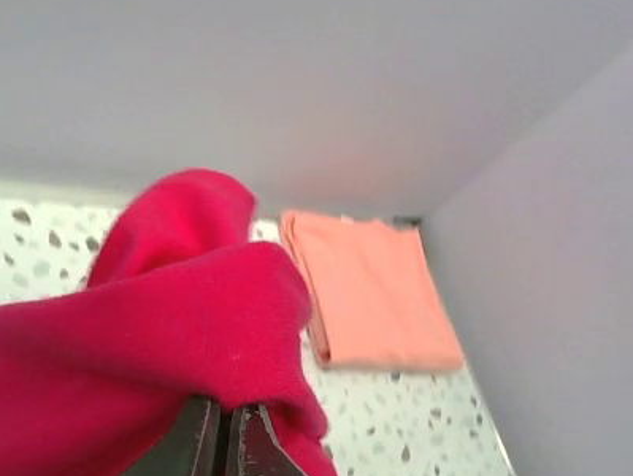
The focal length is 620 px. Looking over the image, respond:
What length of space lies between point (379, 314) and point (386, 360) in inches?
2.49

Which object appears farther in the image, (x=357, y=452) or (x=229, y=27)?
(x=357, y=452)

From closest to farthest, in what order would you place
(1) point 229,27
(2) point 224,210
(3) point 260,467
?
(3) point 260,467, (2) point 224,210, (1) point 229,27

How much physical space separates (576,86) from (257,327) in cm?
82.6

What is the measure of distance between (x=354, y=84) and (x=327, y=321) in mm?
272

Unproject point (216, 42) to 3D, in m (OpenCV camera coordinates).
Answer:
(-0.094, -0.182, 0.589)

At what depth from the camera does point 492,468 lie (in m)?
0.809

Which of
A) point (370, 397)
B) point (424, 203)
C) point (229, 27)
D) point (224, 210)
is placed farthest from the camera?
point (424, 203)

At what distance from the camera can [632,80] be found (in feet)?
2.680

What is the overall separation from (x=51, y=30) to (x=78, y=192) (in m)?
0.209

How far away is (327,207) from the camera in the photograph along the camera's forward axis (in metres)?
0.917

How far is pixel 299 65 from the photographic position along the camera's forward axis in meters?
0.652

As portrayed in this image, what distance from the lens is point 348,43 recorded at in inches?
25.56

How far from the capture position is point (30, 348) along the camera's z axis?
14.2 cm

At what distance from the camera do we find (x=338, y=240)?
853mm

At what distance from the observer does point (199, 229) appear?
0.188 metres

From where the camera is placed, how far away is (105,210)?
2.259 feet

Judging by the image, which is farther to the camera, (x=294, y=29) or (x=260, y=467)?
(x=294, y=29)

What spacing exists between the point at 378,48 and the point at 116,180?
323 millimetres

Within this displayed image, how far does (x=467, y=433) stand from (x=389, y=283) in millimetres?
225

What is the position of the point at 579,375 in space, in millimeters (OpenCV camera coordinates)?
(344, 181, 824)

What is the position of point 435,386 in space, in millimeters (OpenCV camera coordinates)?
(160, 201, 836)

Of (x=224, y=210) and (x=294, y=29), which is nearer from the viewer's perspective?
(x=224, y=210)
